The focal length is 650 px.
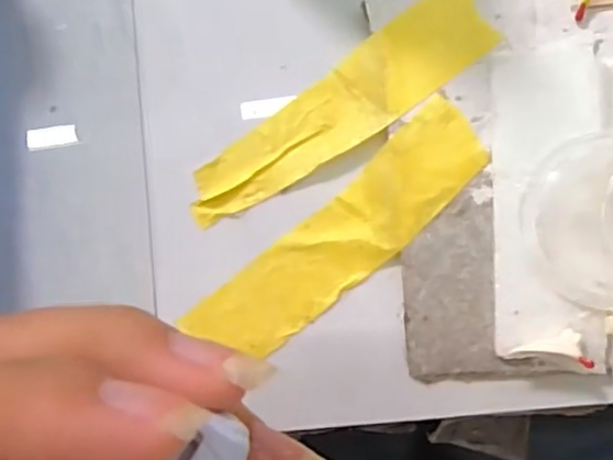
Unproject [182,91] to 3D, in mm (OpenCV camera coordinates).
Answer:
(-31, -35, 161)

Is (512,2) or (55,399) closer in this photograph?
(55,399)

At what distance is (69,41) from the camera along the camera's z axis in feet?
0.536

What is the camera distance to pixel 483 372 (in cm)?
15.3

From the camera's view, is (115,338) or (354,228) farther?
(354,228)

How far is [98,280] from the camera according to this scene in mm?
160

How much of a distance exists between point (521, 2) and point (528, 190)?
4.6 cm

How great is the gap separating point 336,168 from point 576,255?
57mm

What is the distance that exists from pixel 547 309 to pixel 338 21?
0.272 feet

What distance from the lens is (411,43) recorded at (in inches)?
6.02

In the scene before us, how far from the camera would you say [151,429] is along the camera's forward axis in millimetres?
83

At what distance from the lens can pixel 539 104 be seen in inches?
5.77

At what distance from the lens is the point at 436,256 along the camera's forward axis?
0.152 meters

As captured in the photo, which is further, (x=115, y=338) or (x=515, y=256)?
(x=515, y=256)

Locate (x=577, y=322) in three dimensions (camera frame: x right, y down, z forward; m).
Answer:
(0.060, 0.020, 0.147)

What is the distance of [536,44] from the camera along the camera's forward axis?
0.490 ft

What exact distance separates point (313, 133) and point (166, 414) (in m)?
0.088

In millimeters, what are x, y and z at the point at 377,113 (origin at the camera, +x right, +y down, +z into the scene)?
(17, -28, 153)

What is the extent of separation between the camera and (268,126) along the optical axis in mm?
159

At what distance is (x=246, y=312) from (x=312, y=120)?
4.9 centimetres

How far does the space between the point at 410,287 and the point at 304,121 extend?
0.047 metres
